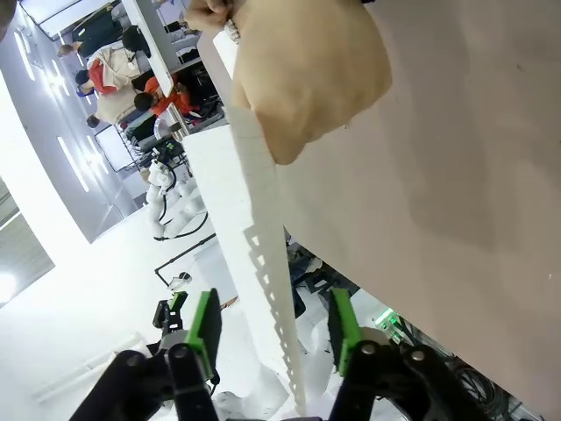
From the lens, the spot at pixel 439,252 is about 319 millimetres away.
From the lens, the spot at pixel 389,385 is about 91 millimetres away.
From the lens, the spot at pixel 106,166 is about 4682 millimetres away.
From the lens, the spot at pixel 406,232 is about 364 millimetres away.
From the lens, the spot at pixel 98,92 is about 3018 millimetres away.
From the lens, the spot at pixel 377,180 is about 359 millimetres away.
